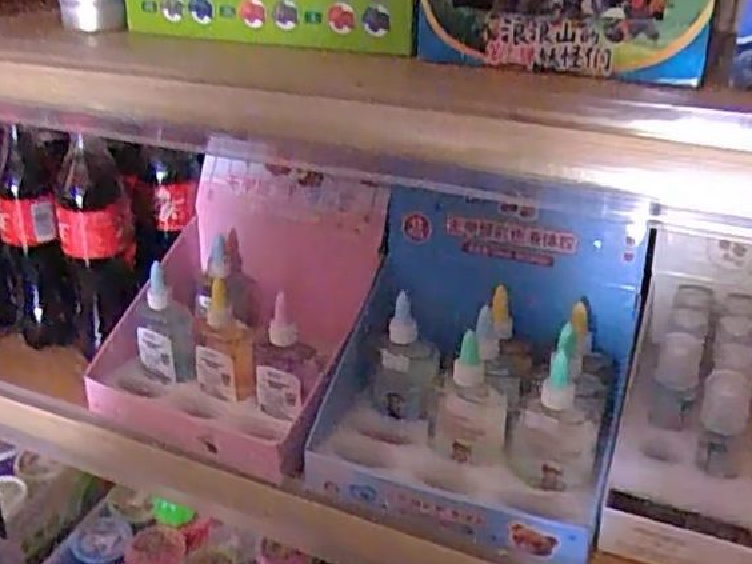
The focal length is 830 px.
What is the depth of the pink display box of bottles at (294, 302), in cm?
66.7
